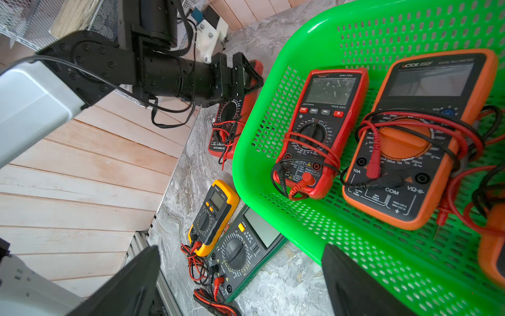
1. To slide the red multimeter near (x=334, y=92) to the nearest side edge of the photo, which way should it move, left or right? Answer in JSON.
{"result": "right"}
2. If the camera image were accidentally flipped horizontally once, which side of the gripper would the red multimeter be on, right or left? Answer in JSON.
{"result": "left"}
